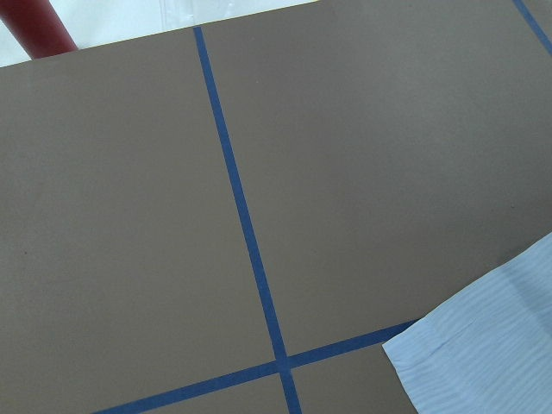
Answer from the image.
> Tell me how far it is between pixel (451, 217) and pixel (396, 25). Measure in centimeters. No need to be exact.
25 cm.
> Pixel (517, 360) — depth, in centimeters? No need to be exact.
34 cm.
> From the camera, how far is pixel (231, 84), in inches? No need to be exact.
18 in.
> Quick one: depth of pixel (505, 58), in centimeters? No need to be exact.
47 cm.
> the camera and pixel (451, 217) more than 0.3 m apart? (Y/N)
Y.
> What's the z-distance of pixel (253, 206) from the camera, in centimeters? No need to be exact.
40 cm.
